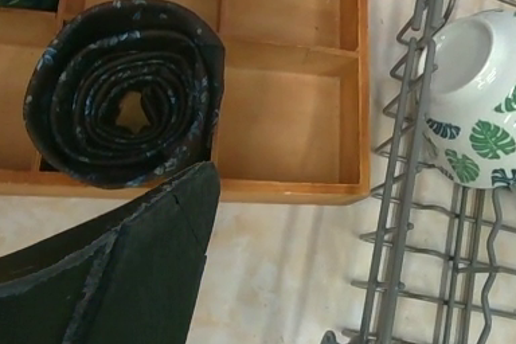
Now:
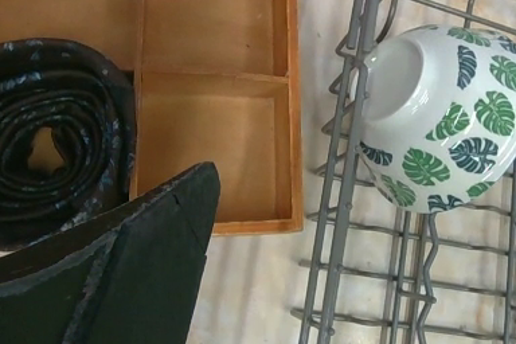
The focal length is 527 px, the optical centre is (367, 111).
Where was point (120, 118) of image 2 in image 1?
[209, 76]
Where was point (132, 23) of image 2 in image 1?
[212, 2]
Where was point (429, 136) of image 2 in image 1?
[497, 108]
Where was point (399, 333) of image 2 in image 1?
[455, 312]
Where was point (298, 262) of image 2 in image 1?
[358, 236]
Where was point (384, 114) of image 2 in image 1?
[453, 88]
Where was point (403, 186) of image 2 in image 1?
[468, 160]
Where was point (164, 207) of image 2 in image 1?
on the gripper
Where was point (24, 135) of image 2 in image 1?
[119, 92]
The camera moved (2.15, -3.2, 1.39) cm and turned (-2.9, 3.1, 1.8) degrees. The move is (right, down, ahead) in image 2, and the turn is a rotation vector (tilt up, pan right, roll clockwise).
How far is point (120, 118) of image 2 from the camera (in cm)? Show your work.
Same point in image 1: (209, 76)
Lens distortion: small
Without the rotation = (209, 76) rotated by (2.9, -3.1, -1.8) degrees = (175, 54)
Parallax in y = 54 - 118 = -64 px
Pixels from centre = 54 - 111 = -57 px
Depth = (focal length × move down - pixels from centre × move ahead) / parallax = (527 × (-3.2) - (-57) × 1.39) / (-64) = (-1686.4 - (-79.23)) / (-64) = -1607.17 / (-64) = 25.1 cm
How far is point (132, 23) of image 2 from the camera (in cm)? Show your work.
Same point in image 1: (212, 2)
Lens distortion: small
Without the rotation = (212, 2) rotated by (2.9, -3.1, -1.8) degrees = (175, -23)
Parallax in y = -23 - 23 = -46 px
Pixels from centre = -23 - 111 = -134 px
Depth = (focal length × move down - pixels from centre × move ahead) / parallax = (527 × (-3.2) - (-134) × 1.39) / (-46) = (-1686.4 - (-186.26)) / (-46) = -1500.14 / (-46) = 32.6 cm
